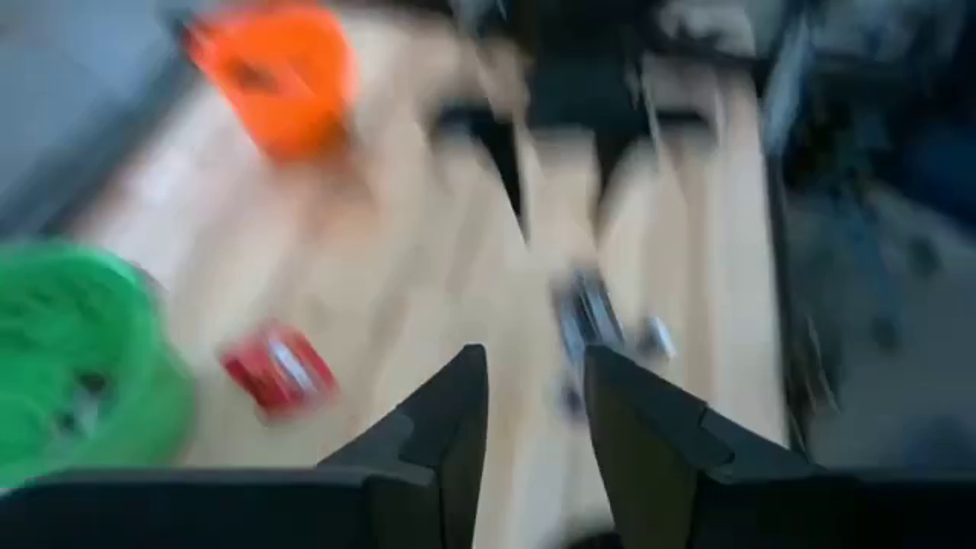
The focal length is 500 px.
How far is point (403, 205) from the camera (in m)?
0.542
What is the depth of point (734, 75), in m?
0.693
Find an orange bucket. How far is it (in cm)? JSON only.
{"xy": [269, 52], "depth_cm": 55.7}
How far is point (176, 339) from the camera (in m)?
0.447
